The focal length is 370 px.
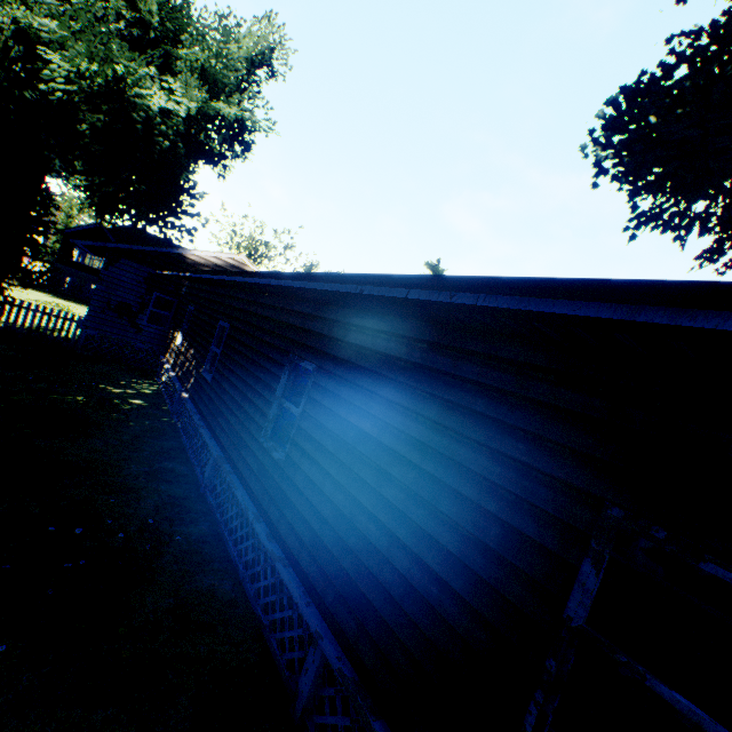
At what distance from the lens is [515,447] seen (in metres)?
2.83

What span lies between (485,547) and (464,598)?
435 mm

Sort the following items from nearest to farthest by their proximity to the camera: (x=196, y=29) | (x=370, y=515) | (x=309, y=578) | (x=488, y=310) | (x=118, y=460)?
(x=488, y=310), (x=370, y=515), (x=309, y=578), (x=118, y=460), (x=196, y=29)

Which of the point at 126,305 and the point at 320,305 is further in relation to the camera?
the point at 126,305

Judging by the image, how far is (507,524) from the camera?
8.95 ft

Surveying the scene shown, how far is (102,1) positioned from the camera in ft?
84.6

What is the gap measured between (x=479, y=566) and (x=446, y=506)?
52 cm

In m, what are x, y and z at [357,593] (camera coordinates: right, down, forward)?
(-0.09, 2.29, 3.70)

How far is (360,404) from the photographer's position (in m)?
4.45

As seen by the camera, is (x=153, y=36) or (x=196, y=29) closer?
(x=153, y=36)

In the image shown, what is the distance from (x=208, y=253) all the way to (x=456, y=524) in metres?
17.8

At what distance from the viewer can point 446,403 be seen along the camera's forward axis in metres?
3.45

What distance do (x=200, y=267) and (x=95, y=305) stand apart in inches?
185

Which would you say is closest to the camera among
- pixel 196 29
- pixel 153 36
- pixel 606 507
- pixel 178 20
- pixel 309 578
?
pixel 606 507

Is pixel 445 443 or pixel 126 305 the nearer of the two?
pixel 445 443

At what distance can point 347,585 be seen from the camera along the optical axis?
3836 millimetres

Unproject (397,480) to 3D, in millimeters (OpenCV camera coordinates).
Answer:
(316, 1154, 3674)

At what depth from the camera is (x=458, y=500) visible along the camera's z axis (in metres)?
3.10

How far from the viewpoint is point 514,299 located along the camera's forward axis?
69.1 inches

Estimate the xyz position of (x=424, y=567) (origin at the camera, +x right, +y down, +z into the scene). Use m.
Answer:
(0.51, 1.75, 3.17)

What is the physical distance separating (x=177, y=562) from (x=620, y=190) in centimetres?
2749

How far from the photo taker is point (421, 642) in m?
3.01

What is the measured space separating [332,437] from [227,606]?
2.89 m
